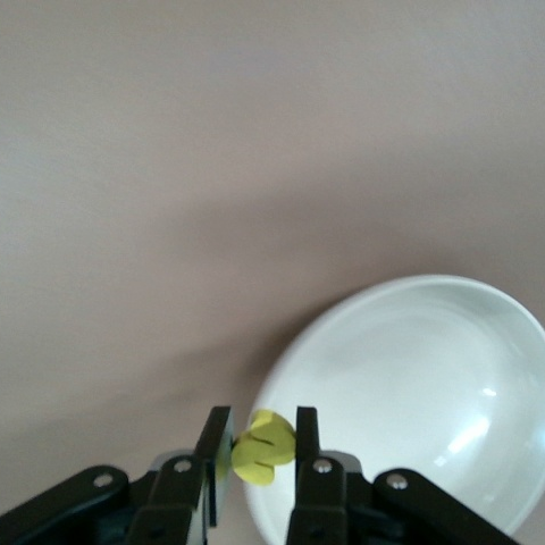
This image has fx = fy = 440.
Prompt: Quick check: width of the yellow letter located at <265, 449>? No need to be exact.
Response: 0.02 m

